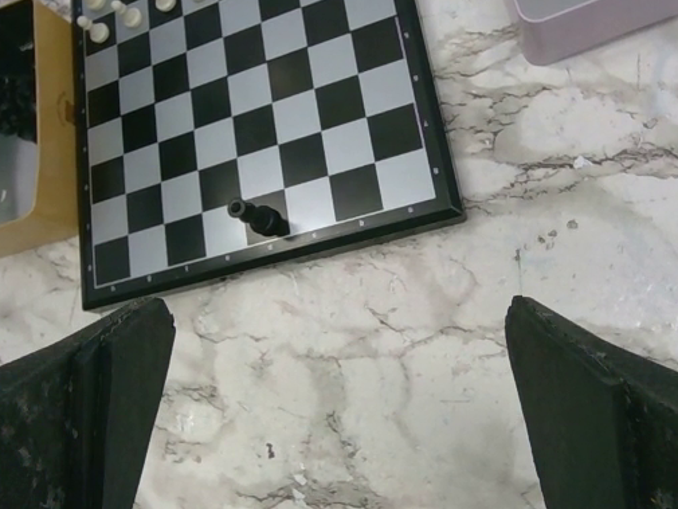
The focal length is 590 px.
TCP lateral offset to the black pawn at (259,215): 56 millimetres to the left
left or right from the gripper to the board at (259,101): left
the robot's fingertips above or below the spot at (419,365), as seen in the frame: above
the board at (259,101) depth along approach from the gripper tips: 249 millimetres
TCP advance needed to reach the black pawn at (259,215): 169 millimetres
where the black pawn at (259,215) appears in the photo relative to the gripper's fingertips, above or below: above
